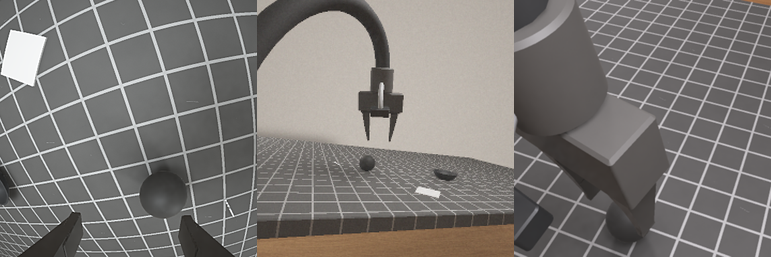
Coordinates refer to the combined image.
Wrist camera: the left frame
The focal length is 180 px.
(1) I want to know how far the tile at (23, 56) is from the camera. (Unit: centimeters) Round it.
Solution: About 18 cm
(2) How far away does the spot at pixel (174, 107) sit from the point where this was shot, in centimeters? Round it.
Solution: About 19 cm
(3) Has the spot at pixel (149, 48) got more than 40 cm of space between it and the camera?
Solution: No
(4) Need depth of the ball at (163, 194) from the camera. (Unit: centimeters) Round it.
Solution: About 17 cm
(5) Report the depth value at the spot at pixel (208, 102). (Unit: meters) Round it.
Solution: About 0.18 m
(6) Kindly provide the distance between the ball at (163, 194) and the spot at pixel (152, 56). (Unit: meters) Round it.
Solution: About 0.14 m
